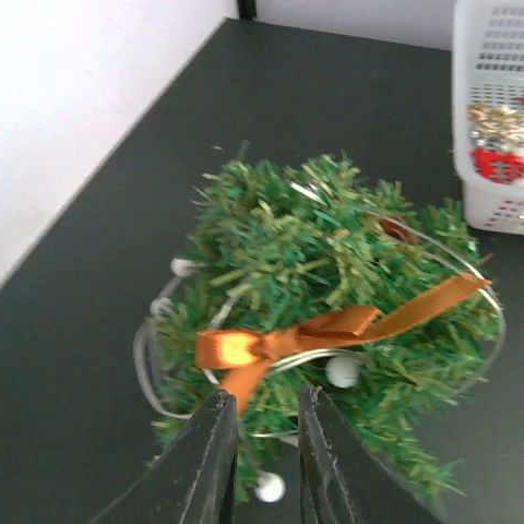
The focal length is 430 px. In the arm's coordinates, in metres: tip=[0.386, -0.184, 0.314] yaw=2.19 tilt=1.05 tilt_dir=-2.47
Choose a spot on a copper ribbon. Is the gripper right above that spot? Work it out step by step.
Copper ribbon: pixel (241, 352)
Where the gripper would land: (306, 517)
Offset right in the picture ≈ -0.015 m
Offset up in the picture ≈ 0.035 m
Picture right, in the arm's axes = (cos(yaw), sin(yaw)) = (cos(2.19), sin(2.19)) = (-0.580, 0.814)
Picture up, in the arm's axes = (-sin(yaw), cos(yaw)) = (-0.814, -0.580)
Move = offset right * picture right + offset up * picture up = -0.015 * (-0.580, 0.814) + 0.035 * (-0.814, -0.580) = (-0.020, -0.033) m
Target = tip + move = (0.386, -0.184) + (-0.020, -0.033) = (0.366, -0.217) m
Distance to move = sqrt((-0.020)^2 + (-0.033)^2) = 0.039 m
Lined up (within 0.02 m)? 0.039 >= 0.02, so no
